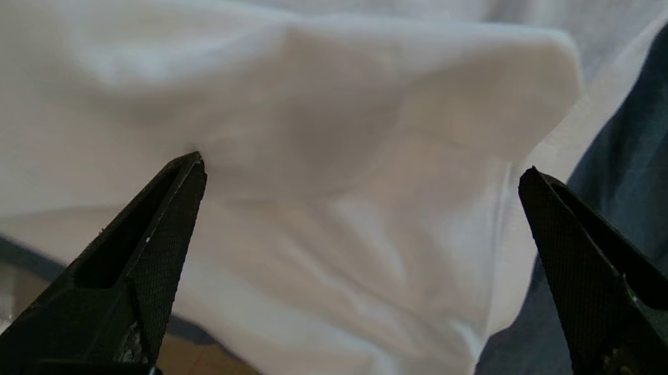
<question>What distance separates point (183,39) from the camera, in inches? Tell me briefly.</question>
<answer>The z-distance from the camera to point (183,39) is 4.9 inches.</answer>
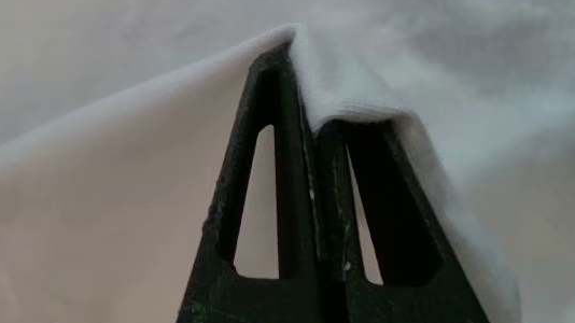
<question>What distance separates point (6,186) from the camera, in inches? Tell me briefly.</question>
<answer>The z-distance from the camera to point (6,186) is 8.7 inches.</answer>
